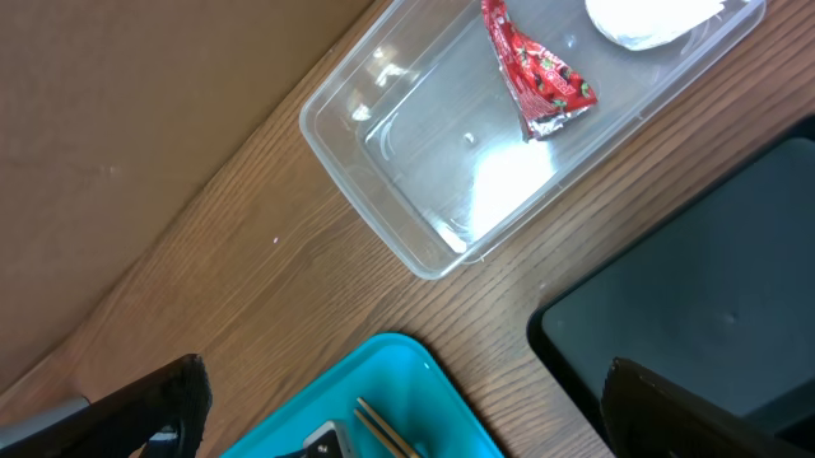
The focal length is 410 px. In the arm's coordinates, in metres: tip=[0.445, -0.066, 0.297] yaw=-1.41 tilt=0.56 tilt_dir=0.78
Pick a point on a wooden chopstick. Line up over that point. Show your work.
Wooden chopstick: pixel (377, 419)
Going straight down, the gripper lands at: (518, 270)
Offset right in the picture ≈ -0.142 m
Offset up in the picture ≈ -0.162 m
Picture right, in the arm's axes = (cos(yaw), sin(yaw)) = (cos(-1.41), sin(-1.41)) = (0.160, -0.987)
Picture up, in the arm's axes = (-sin(yaw), cos(yaw)) = (0.987, 0.160)
Move = offset right × picture right + offset up × picture up = -0.142 × (0.160, -0.987) + (-0.162) × (0.987, 0.160) = (-0.183, 0.114) m
New position = tip + move = (0.445, -0.066) + (-0.183, 0.114) = (0.262, 0.048) m
Distance to move = √((-0.183)² + 0.114²) = 0.216 m
Lined up before moving (within 0.02 m)? 0.216 ≥ 0.02, so no
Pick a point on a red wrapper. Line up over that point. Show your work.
Red wrapper: pixel (553, 94)
Going straight down, the gripper lands at: (518, 270)
Offset right in the picture ≈ 0.030 m
Offset up in the picture ≈ 0.156 m
Picture right, in the arm's axes = (cos(yaw), sin(yaw)) = (cos(-1.41), sin(-1.41)) = (0.160, -0.987)
Picture up, in the arm's axes = (-sin(yaw), cos(yaw)) = (0.987, 0.160)
Move = offset right × picture right + offset up × picture up = 0.030 × (0.160, -0.987) + 0.156 × (0.987, 0.160) = (0.159, -0.005) m
New position = tip + move = (0.445, -0.066) + (0.159, -0.005) = (0.604, -0.071) m
Distance to move = √(0.159² + (-0.005)²) = 0.159 m
Lined up before moving (within 0.02 m)? 0.159 ≥ 0.02, so no
